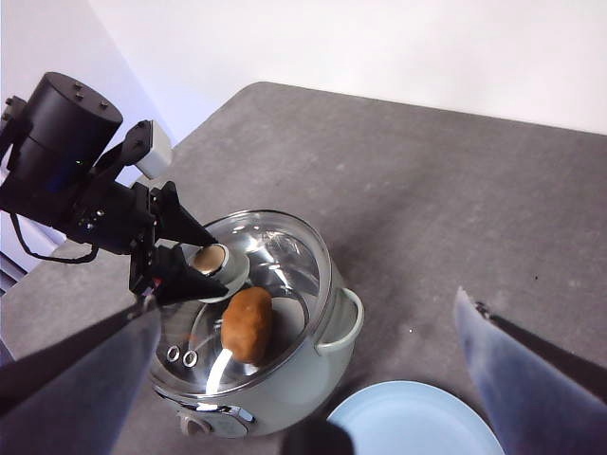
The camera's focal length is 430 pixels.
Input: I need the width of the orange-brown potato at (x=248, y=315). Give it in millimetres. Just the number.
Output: 56
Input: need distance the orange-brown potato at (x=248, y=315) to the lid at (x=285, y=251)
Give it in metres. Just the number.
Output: 0.097
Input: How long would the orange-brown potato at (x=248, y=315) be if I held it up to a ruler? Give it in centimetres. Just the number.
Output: 8.4
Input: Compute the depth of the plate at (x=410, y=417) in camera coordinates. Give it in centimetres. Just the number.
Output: 46.5
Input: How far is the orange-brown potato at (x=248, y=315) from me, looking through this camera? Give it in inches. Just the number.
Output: 19.4
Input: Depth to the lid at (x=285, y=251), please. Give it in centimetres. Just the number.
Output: 54.6
